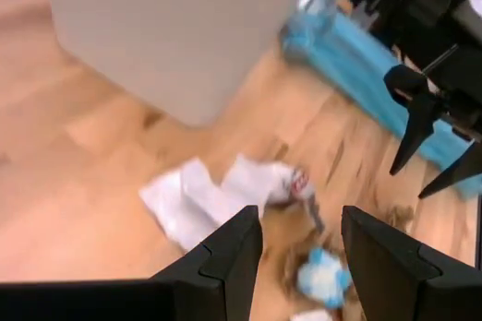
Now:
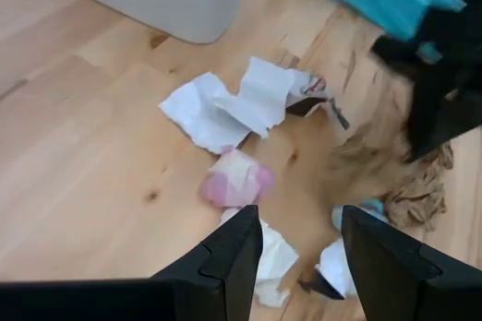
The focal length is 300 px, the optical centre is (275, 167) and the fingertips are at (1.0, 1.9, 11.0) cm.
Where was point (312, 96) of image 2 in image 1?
[293, 192]
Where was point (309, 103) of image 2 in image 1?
[290, 199]
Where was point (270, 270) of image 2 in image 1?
out of view
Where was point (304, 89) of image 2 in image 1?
[286, 184]
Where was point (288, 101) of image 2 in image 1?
[269, 197]
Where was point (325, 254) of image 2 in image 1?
out of view
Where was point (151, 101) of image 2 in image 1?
[132, 187]
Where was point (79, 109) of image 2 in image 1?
[56, 192]
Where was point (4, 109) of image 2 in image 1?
out of view
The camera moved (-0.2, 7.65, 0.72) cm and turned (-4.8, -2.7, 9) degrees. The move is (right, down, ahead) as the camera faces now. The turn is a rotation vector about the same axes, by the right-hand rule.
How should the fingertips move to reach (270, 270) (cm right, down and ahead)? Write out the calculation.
In image 1: out of view, so can't triangulate
Depth by eye ≈ 22.8 cm
Right of the camera = (x − centre x) × depth ÷ focal length = (270 − 275) × 22.8 ÷ 300 = -0.4 cm
Down from the camera = (y − centre y) × depth ÷ focal length = (270 − 167) × 22.8 ÷ 300 = 7.8 cm
Offset = (right, down, depth) − fingertips = (-0.4, 7.8, 22.8) − (1.0, 1.9, 11.0) = (-1.4, 5.9, 11.8) cm
Is that point where the fingertips would close? no
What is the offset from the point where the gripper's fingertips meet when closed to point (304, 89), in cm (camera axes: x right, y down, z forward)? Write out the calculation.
In image 1: (286, 184)
Lens distortion: small
Without the rotation = (286, 184) rotated by (4.8, 2.7, -9) degrees = (301, 156)
Disparity in y = 156 − 89 = 67 px
Pixels from centre = 156 − 167 = -11 px
Depth = (focal length × move down − pixels from centre × move ahead) ÷ disparity = (300 × 7.65 − (-11) × 0.72) ÷ 67 = (2295 − (-7.92)) ÷ 67 = 2302.92 ÷ 67 = 34.4 cm
Right of the camera = (x − centre x) × depth ÷ focal length = (304 − 275) × 34.4 ÷ 300 = 3.3 cm
Down from the camera = (y − centre y) × depth ÷ focal length = (89 − 167) × 34.4 ÷ 300 = -8.9 cm
Offset = (right, down, depth) − fingertips = (3.3, -8.9, 34.4) − (1.0, 1.9, 11.0) = (2.3, -10.8, 23.4) cm
Is that point where the fingertips would close? no
